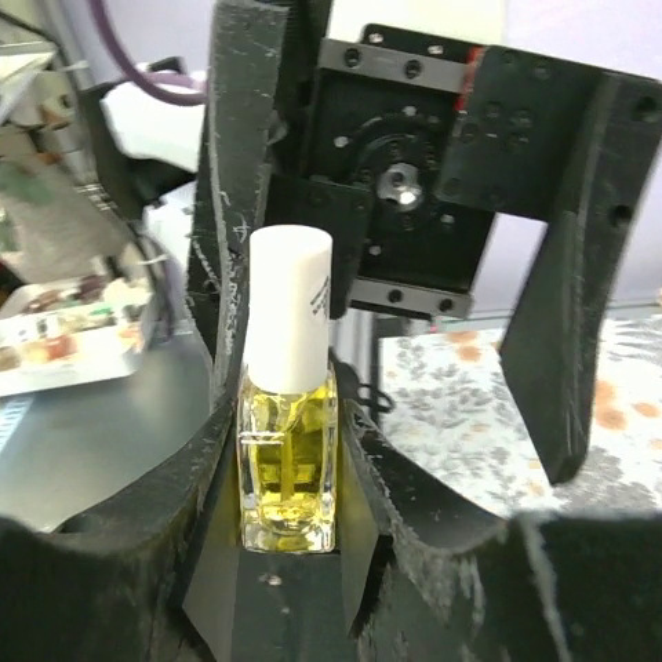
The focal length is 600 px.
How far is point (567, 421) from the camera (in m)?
0.158
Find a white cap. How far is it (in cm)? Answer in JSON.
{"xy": [287, 311], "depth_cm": 11.2}
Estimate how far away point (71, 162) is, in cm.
86.2
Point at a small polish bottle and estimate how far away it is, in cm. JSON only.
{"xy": [288, 462], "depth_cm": 11.9}
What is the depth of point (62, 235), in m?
0.947
